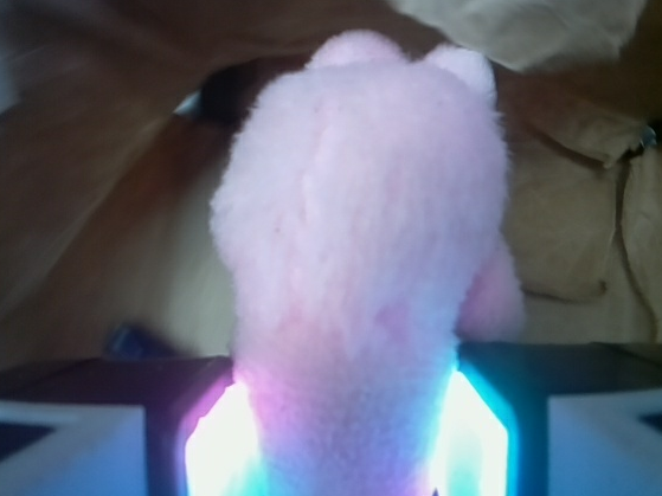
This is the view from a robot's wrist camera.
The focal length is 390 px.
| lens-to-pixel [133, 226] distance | 5.6 inches. |
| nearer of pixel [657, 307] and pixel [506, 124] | Pixel [657, 307]. |
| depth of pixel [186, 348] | 5.8 inches. |
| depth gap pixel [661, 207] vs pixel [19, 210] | 1.4 inches. |
